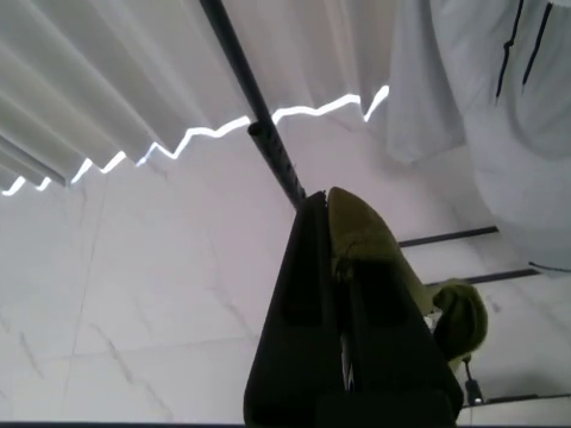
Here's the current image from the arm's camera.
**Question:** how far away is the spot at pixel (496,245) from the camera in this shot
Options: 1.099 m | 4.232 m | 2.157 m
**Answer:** 1.099 m

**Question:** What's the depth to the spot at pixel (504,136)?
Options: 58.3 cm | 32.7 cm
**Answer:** 58.3 cm

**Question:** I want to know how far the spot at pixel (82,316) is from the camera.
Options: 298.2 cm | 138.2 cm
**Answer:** 138.2 cm

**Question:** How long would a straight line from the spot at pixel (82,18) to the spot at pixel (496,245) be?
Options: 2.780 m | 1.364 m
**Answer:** 1.364 m

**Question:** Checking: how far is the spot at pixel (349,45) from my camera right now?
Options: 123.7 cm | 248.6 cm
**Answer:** 123.7 cm

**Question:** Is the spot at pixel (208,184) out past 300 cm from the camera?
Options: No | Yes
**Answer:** No

